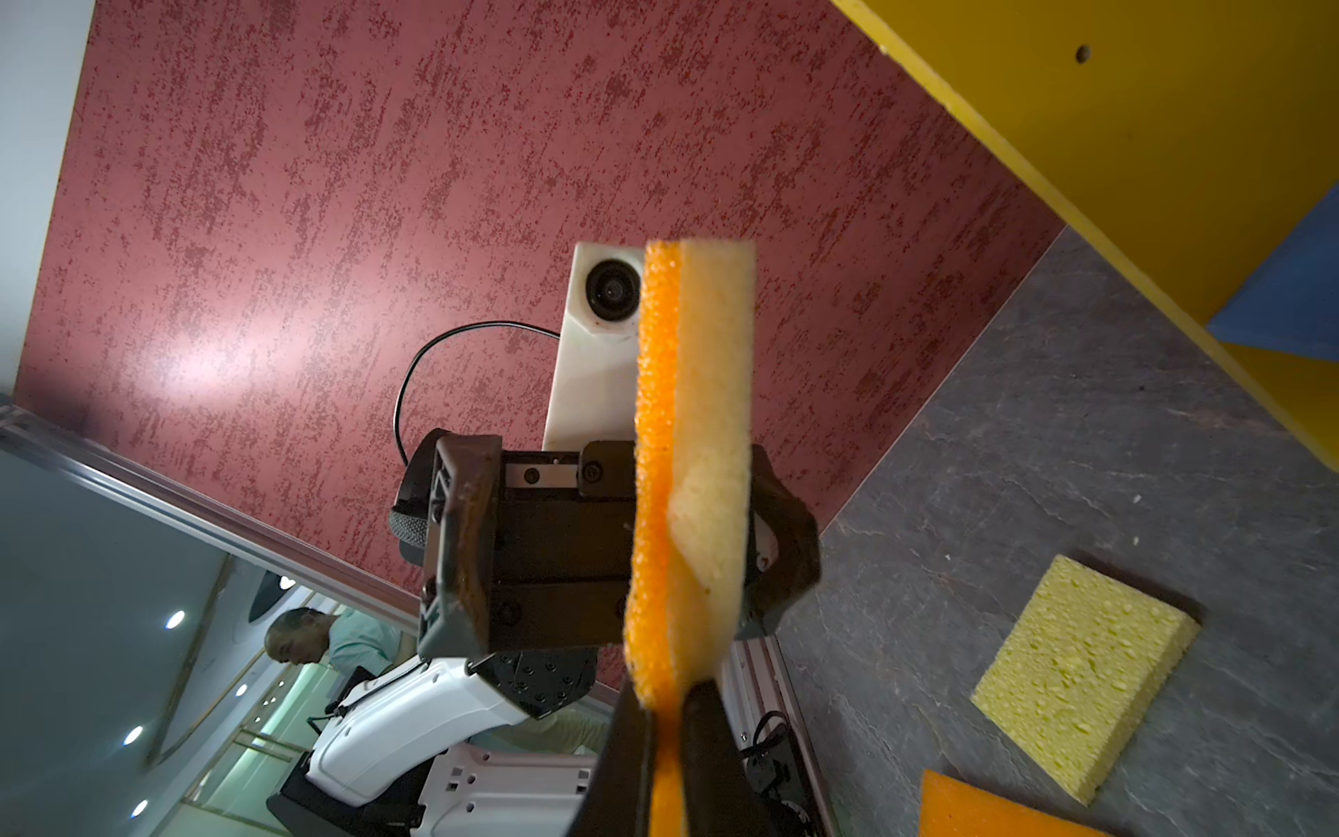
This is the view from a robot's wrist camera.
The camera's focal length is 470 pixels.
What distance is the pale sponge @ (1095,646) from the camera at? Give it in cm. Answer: 29.7 cm.
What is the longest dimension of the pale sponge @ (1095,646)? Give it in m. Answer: 0.118 m.
